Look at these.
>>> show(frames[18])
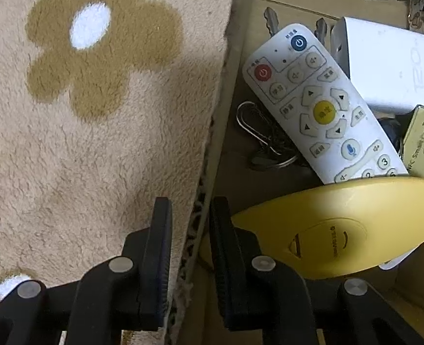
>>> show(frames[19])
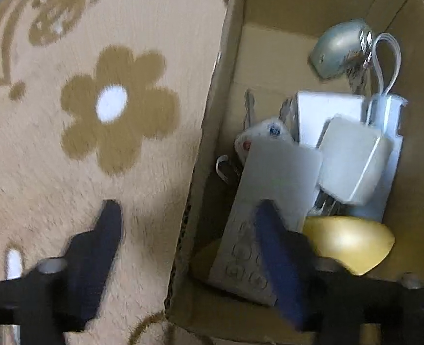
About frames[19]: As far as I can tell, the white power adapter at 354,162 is 18.2 cm from the camera.
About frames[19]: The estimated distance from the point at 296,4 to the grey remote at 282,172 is 14.8 cm.
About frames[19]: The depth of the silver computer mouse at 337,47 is 20.7 cm.
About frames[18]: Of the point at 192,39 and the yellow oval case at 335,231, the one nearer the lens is the yellow oval case at 335,231.
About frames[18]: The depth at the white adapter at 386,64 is 13.7 cm.
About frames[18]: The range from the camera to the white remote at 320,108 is 13.7 cm.
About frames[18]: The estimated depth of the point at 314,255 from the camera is 14.3 cm.
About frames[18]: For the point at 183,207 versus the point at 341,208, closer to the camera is the point at 341,208.
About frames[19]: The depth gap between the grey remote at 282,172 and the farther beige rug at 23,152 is 5.8 cm.
